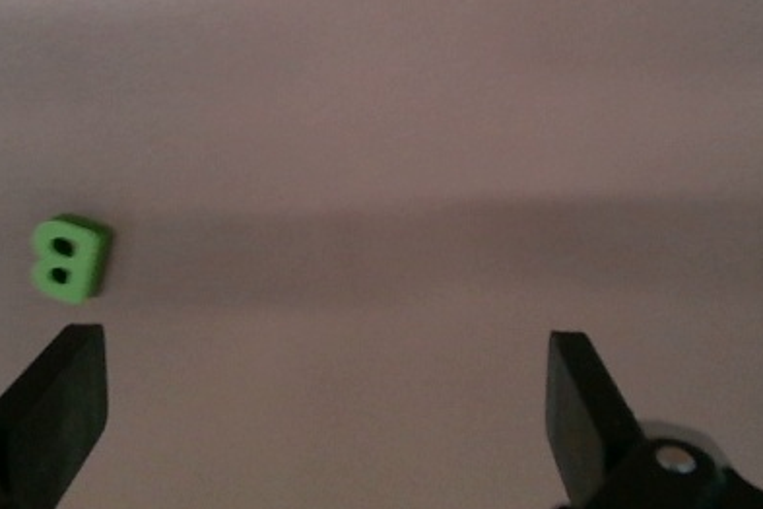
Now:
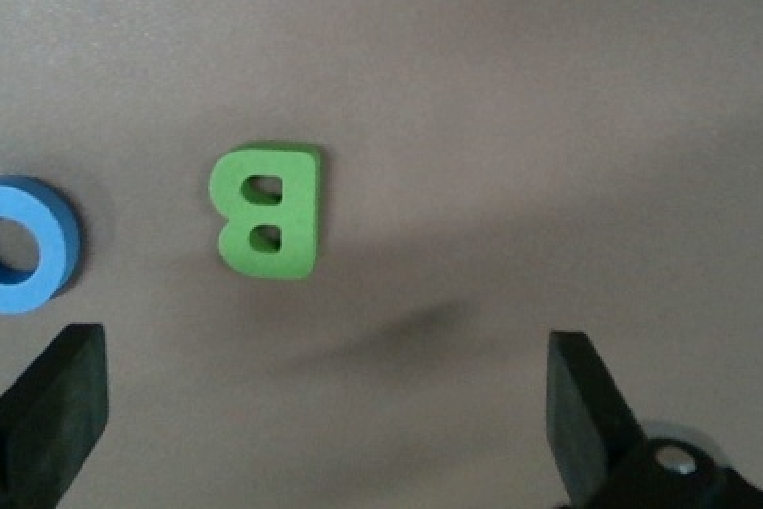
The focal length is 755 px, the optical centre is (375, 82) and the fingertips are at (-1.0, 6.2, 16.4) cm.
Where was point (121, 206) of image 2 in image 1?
out of view
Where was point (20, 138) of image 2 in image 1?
out of view
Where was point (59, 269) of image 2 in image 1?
out of view
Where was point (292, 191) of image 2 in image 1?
[80, 253]
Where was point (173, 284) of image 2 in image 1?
[7, 285]
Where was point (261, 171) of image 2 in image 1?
[65, 236]
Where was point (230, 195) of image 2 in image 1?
[44, 244]
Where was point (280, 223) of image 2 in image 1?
[69, 269]
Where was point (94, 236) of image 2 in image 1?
out of view
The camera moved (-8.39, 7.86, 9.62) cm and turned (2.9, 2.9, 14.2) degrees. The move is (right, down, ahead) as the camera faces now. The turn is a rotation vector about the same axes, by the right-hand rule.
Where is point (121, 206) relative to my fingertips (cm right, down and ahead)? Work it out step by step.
Match in image 1: out of view, so can't triangulate
Estimated depth ≈ 18.3 cm
Right of the camera = (x - centre x) * depth / focal length = (121 - 375) * 18.3 / 755 = -6.2 cm
Down from the camera = (y - centre y) * depth / focal length = (206 - 82) * 18.3 / 755 = 3.0 cm
From the fingertips = (right, down, depth) - fingertips = (-6.2, 3.0, 18.3) - (-1.0, 6.2, 16.4) = (-5.2, -3.2, 1.9) cm
Between the fingers? no
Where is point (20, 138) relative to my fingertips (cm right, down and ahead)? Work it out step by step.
Match in image 1: out of view, so can't triangulate
Estimated depth ≈ 18.1 cm
Right of the camera = (x - centre x) * depth / focal length = (20 - 375) * 18.1 / 755 = -8.5 cm
Down from the camera = (y - centre y) * depth / focal length = (138 - 82) * 18.1 / 755 = 1.3 cm
From the fingertips = (right, down, depth) - fingertips = (-8.5, 1.3, 18.1) - (-1.0, 6.2, 16.4) = (-7.5, -4.9, 1.7) cm
Between the fingers? no
